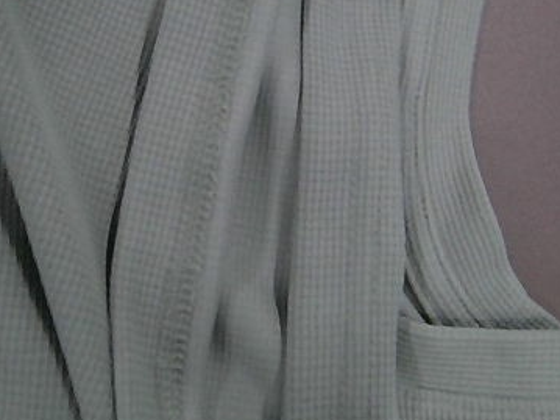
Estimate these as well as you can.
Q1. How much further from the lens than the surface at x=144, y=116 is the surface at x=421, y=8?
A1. 3.3 centimeters

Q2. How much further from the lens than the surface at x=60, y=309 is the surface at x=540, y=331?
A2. 2.7 centimeters

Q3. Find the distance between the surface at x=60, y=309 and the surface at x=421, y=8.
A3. 13.3 centimeters

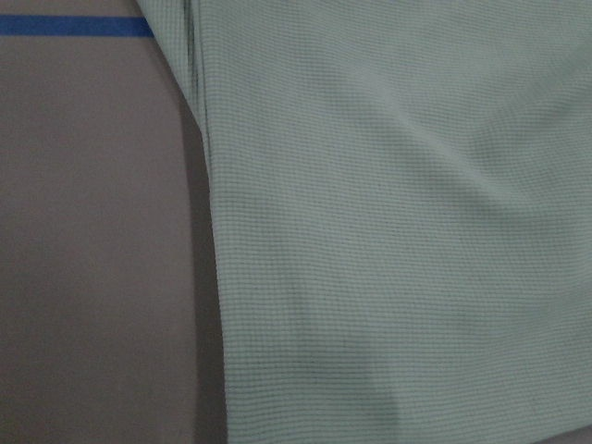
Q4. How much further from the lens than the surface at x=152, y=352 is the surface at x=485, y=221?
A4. 2.9 centimeters

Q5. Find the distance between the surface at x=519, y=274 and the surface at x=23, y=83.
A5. 23.3 centimeters

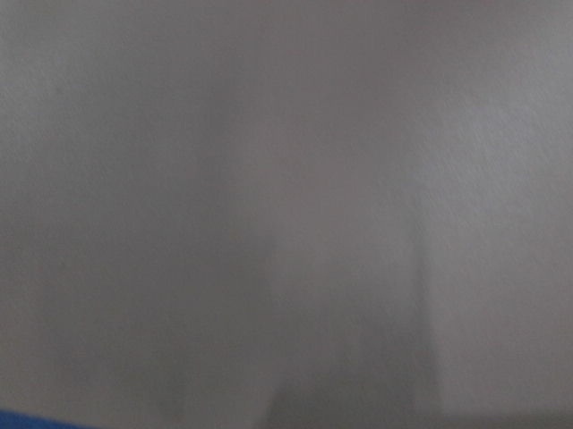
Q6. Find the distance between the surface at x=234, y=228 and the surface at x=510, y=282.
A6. 12.0 centimeters

